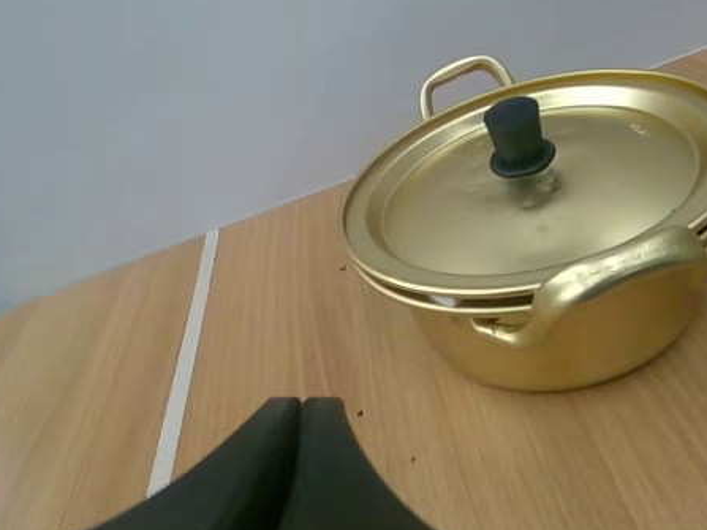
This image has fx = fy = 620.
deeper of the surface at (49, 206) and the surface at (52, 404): the surface at (49, 206)
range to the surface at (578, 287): 17 centimeters
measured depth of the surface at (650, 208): 21 centimeters
